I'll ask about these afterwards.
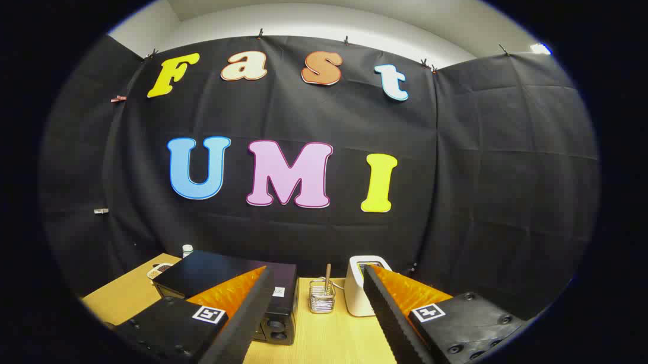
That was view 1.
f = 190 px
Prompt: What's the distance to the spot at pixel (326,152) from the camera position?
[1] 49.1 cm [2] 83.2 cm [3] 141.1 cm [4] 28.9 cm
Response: 2

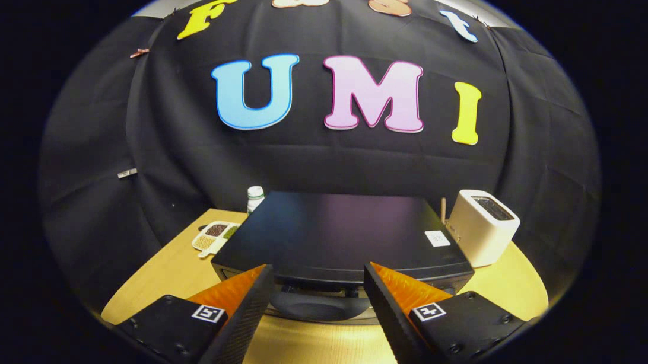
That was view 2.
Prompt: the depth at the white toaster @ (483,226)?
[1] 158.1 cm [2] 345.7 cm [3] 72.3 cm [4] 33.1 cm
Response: 4

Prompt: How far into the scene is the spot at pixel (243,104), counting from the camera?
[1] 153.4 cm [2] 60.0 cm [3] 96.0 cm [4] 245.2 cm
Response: 2

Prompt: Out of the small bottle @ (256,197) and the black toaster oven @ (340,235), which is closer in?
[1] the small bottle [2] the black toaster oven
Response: 2

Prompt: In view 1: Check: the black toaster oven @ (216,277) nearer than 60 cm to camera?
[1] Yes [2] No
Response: 1

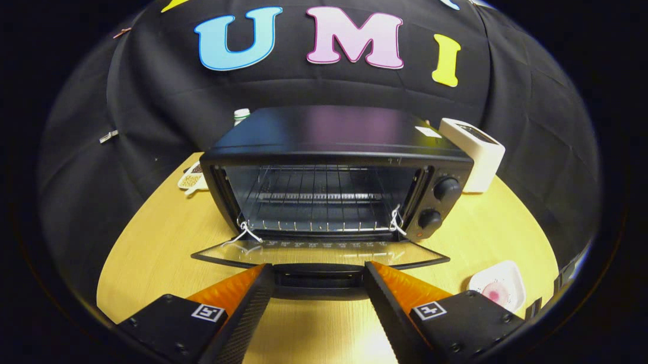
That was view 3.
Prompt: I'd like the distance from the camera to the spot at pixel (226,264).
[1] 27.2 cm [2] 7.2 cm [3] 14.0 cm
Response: 1

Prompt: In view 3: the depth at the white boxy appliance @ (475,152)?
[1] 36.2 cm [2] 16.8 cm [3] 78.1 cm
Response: 1

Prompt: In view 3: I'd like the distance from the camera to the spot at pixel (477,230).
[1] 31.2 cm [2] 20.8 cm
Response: 1

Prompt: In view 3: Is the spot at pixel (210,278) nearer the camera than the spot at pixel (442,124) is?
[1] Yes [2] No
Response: 1

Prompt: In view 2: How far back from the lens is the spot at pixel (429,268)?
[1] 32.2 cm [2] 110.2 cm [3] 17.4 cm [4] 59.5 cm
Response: 3

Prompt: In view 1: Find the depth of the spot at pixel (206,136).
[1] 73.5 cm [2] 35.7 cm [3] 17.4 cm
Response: 1

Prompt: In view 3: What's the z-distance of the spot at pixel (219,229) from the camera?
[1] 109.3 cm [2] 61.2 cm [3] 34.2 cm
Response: 3

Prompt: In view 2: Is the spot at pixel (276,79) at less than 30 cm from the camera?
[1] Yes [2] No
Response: 2

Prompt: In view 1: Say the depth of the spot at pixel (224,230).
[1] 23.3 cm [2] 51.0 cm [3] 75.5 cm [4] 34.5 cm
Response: 3

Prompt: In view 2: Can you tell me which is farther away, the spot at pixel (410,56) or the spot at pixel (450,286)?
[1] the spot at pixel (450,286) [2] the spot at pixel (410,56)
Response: 2

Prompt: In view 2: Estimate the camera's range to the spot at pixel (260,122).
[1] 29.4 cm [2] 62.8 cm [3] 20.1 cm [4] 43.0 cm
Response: 2

